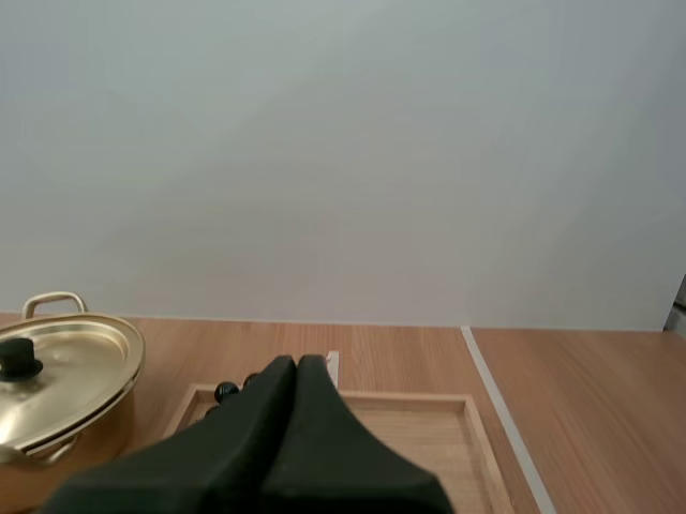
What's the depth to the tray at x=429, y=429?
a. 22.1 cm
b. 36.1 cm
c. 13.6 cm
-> b
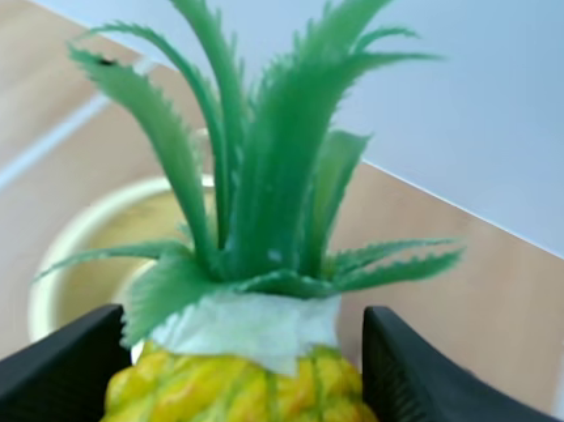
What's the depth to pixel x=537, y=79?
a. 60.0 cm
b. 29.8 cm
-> b
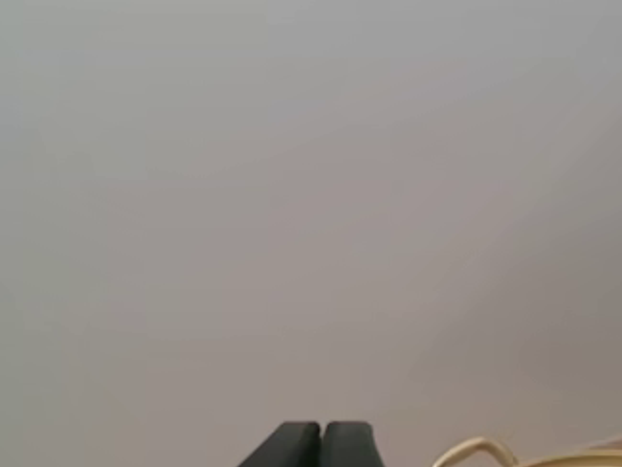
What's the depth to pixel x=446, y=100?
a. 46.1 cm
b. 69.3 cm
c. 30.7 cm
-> a
